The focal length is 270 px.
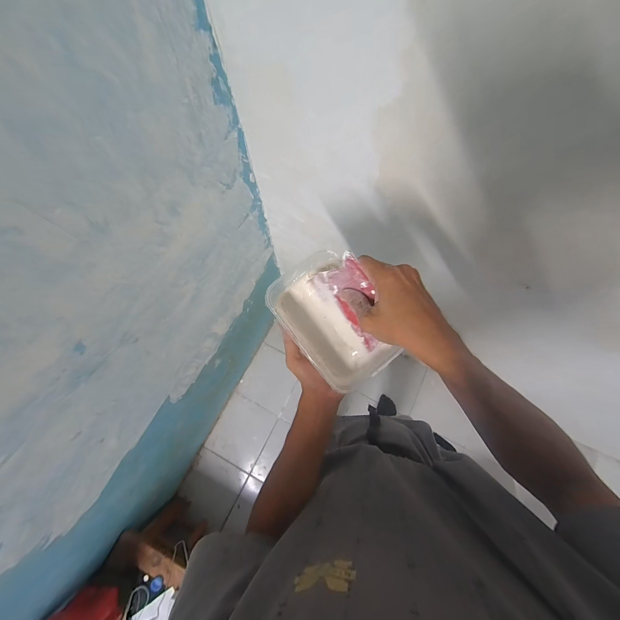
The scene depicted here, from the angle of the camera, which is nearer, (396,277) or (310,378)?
(396,277)

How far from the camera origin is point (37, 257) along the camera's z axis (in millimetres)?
328

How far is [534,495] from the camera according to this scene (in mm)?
321

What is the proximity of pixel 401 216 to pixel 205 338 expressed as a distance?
68.5cm

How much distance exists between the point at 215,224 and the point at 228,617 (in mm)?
625

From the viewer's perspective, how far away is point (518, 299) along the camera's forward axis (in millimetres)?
670

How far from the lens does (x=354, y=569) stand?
247 mm

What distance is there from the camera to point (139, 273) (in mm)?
490

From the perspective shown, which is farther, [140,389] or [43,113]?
[140,389]

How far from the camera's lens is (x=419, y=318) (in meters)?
0.26

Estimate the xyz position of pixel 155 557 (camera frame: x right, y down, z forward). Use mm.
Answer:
(-537, 859, 948)

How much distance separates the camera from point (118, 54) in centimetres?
30.7

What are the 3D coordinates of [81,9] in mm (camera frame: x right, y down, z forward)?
(-220, -289, 263)

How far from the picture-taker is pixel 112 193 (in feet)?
1.24

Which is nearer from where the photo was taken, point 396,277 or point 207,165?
point 396,277

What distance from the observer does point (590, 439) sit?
1.58 metres

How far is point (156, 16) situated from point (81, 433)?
27.49 inches

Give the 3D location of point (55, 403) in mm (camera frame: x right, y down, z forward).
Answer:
(-424, 155, 456)

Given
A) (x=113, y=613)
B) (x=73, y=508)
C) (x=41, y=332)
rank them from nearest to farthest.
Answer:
(x=41, y=332) → (x=73, y=508) → (x=113, y=613)

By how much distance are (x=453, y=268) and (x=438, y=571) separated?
0.55m

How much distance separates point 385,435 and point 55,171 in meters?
0.65

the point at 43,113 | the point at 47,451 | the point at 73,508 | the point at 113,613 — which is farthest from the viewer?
the point at 113,613

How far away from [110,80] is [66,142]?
89mm
